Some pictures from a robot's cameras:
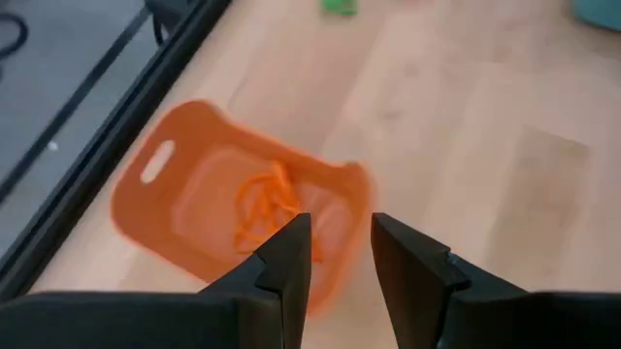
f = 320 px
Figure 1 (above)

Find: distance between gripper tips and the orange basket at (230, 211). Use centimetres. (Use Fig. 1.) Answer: 15.3
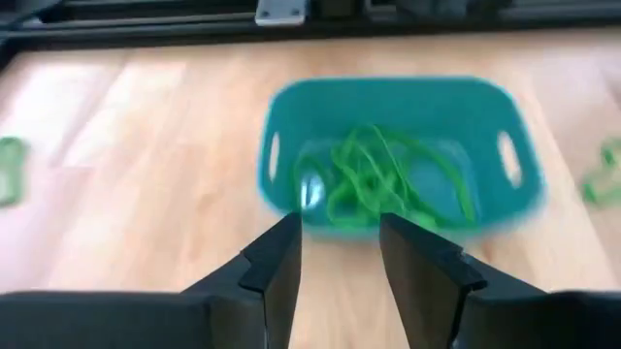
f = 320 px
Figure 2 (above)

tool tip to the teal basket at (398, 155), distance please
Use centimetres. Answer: 14.7
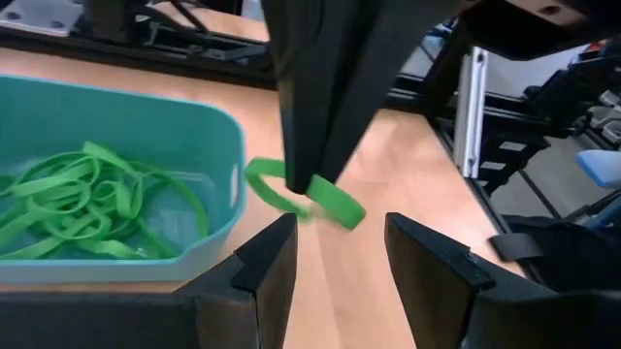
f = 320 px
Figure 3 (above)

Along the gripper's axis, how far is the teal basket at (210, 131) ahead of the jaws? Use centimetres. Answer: 11.3
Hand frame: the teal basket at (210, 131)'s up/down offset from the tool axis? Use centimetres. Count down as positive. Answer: -1.2
